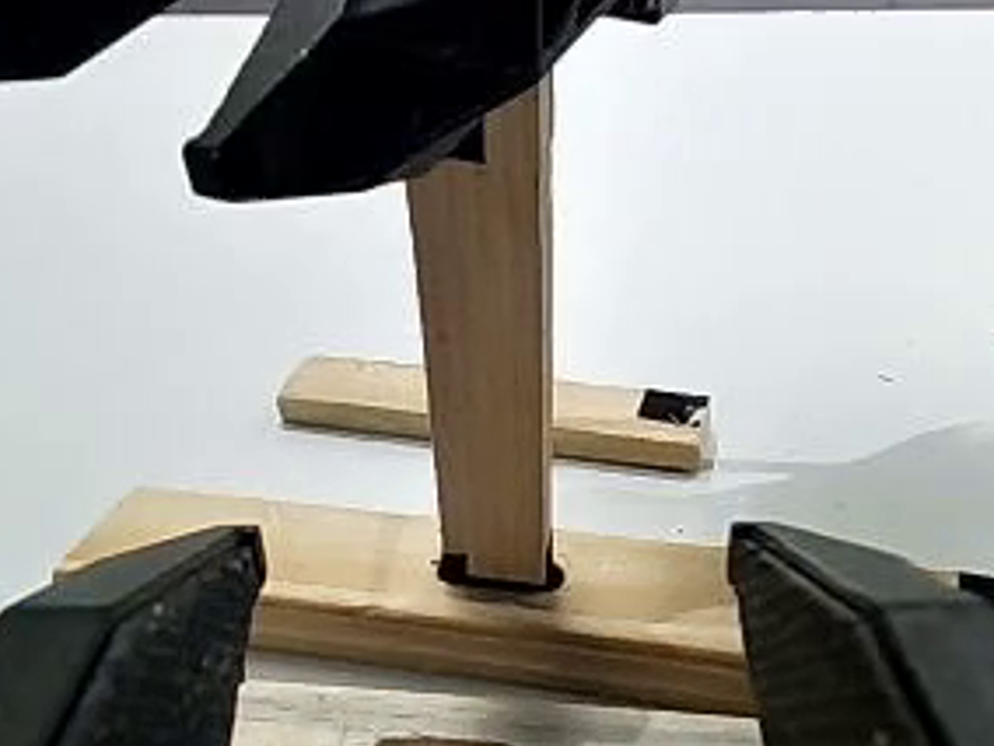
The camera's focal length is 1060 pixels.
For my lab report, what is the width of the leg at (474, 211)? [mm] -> 24 millimeters
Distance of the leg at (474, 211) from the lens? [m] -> 0.187 meters
